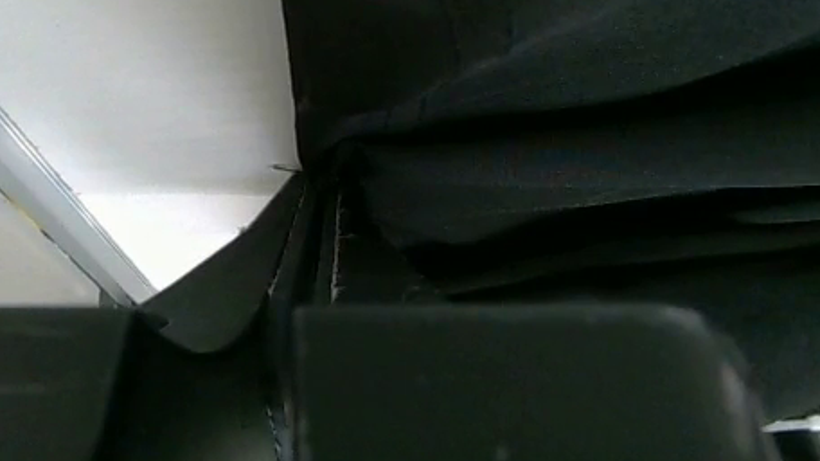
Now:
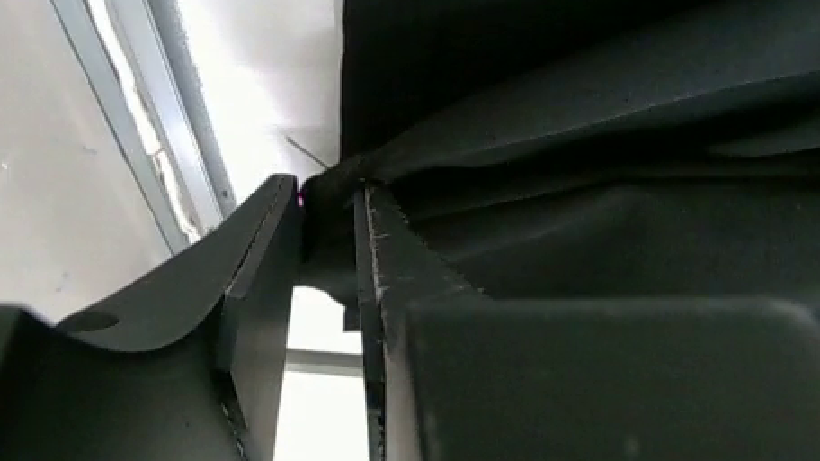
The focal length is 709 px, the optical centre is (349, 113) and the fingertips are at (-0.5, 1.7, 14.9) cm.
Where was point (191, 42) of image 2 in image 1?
[42, 153]
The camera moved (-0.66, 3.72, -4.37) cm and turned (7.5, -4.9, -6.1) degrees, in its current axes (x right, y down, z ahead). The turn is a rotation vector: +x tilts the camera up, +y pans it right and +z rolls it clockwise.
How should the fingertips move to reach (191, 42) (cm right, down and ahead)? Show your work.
Match in image 1: (42, 153)
Lens distortion: small
With the camera's turn undone = (42, 153) rotated by (-7.5, 4.9, 6.1) degrees = (101, 215)
Disparity in y = 215 − 42 = 173 px
Pixels from centre = 215 − 113 = 102 px
Depth = (focal length × move down − pixels from centre × move ahead) ÷ disparity = (709 × 3.72 − 102 × (-4.37)) ÷ 173 = (2637.48 − (-445.74)) ÷ 173 = 3083.22 ÷ 173 = 17.8 cm
Right of the camera = (x − centre x) × depth ÷ focal length = (191 − 349) × 17.8 ÷ 709 = -4.0 cm
Down from the camera = (y − centre y) × depth ÷ focal length = (42 − 113) × 17.8 ÷ 709 = -1.8 cm
Offset = (right, down, depth) − fingertips = (-4.0, -1.8, 17.8) − (-0.5, 1.7, 14.9) = (-3.5, -3.5, 2.9) cm
Between the fingers? no
